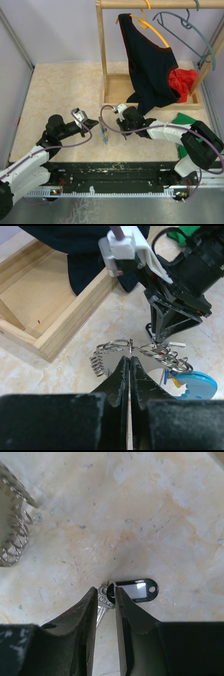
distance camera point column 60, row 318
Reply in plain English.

Point column 60, row 318 lies at roughly 32.7 centimetres from the camera.

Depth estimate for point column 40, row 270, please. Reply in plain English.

In this image, the depth of point column 40, row 270 is roughly 48.3 centimetres.

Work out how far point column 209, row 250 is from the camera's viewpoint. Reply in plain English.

The distance between the lens and point column 209, row 250 is 19.0 centimetres.

